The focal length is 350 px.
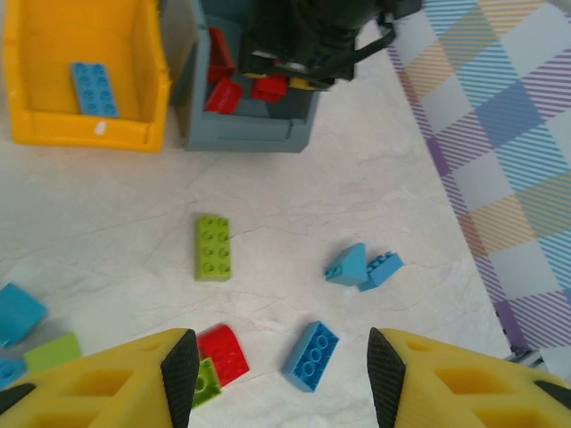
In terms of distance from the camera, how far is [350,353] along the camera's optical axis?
401mm

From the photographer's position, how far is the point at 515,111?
0.608 meters

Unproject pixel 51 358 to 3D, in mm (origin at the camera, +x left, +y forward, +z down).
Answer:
(158, 239, 99)

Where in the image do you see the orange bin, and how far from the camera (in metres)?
[53,134], 0.293 metres

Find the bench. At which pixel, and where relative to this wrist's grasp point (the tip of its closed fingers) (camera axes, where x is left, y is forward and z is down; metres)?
[401, 178], offset (-0.203, 0.493, -0.096)

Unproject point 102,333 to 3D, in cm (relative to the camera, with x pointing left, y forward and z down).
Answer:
(14.7, 28.6, 9.8)

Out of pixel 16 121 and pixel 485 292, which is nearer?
pixel 16 121

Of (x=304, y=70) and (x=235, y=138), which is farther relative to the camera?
(x=235, y=138)

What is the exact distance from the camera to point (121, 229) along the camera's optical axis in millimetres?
326

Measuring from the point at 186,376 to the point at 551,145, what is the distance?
69.0 centimetres

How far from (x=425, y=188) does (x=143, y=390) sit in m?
0.621

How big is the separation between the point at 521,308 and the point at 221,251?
57.3 cm

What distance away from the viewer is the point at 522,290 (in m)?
0.614

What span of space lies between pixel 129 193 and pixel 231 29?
0.308m

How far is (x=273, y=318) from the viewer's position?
0.370 meters

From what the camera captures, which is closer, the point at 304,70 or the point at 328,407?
the point at 304,70

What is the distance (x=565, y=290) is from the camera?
0.564 metres

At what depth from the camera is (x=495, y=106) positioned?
24.93 inches

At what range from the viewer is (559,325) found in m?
0.573
